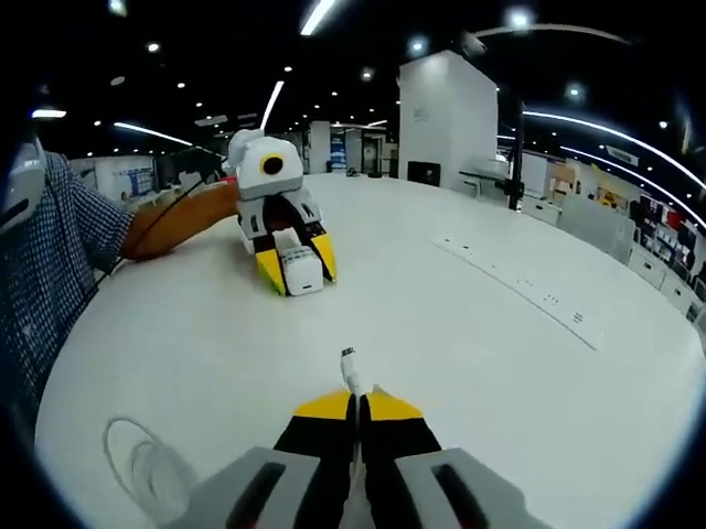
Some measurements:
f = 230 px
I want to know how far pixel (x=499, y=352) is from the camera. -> 0.153 meters
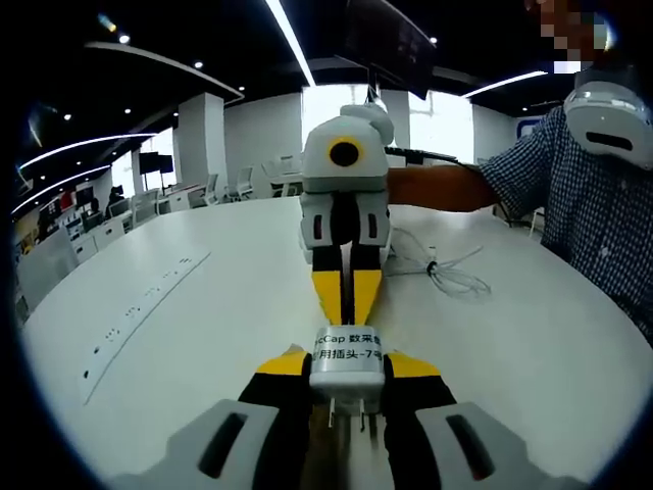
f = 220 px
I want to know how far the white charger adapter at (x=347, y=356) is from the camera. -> 0.090 meters
